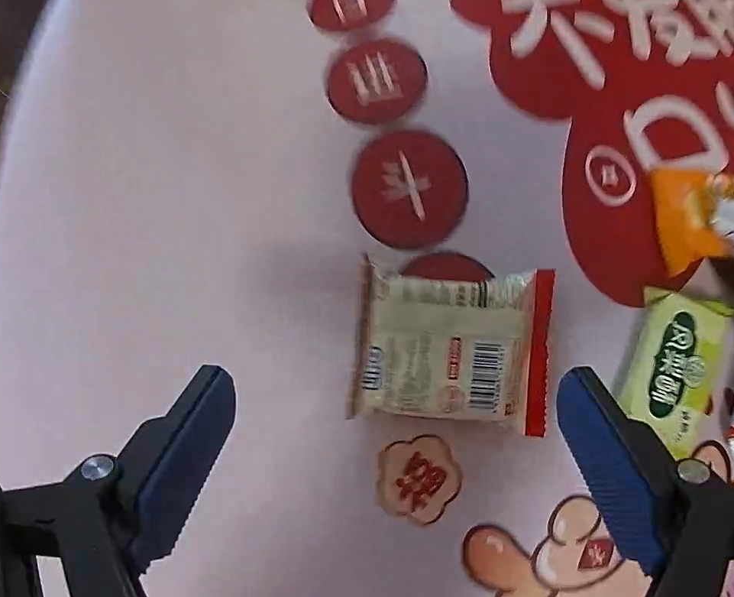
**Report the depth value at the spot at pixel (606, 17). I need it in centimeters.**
21.4

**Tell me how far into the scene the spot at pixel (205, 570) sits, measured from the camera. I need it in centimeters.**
19.3

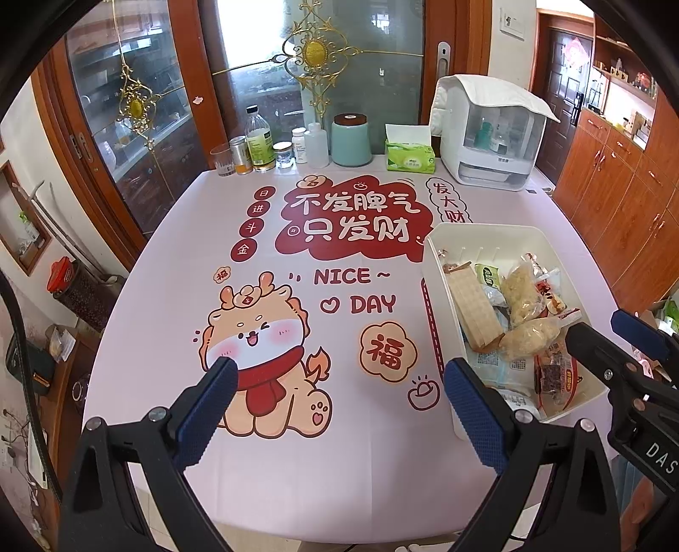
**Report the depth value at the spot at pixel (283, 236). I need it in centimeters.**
50.0

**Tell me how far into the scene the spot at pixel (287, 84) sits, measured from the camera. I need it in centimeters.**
55.6

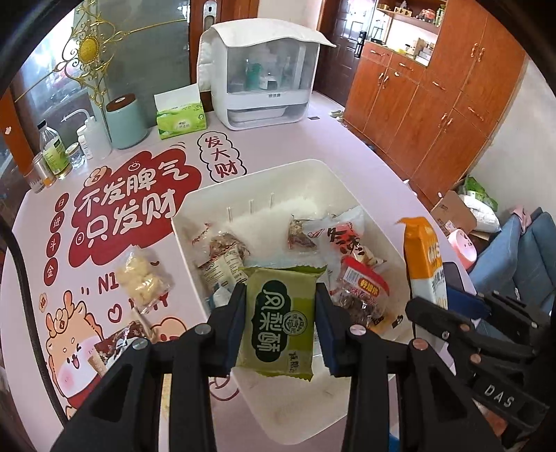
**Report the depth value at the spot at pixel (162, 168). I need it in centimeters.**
40.7

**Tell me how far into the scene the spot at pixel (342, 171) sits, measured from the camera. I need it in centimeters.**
45.8

